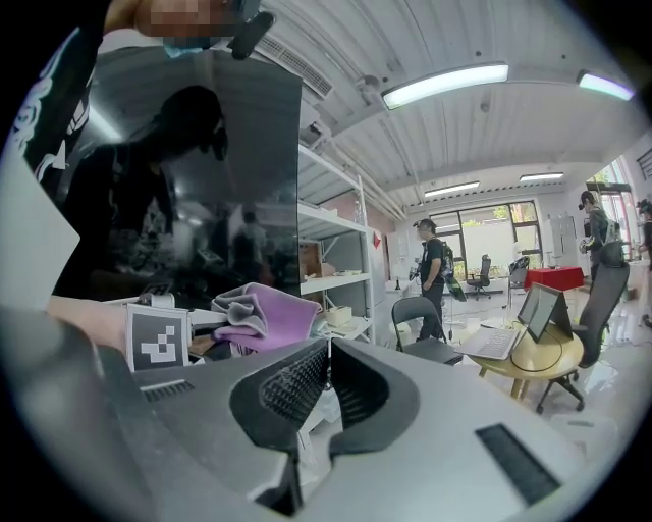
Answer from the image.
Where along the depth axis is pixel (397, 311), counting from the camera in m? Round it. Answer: 1.2 m
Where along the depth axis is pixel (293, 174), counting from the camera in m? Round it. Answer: 0.3 m
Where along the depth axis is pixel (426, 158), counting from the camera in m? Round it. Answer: 2.3 m
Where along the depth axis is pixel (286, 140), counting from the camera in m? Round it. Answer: 0.3 m
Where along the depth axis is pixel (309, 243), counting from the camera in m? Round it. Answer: 1.8 m
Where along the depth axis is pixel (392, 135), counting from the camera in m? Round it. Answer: 1.8 m
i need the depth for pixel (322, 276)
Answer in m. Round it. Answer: 1.3 m
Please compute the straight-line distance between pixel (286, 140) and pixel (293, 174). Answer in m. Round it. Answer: 0.1 m
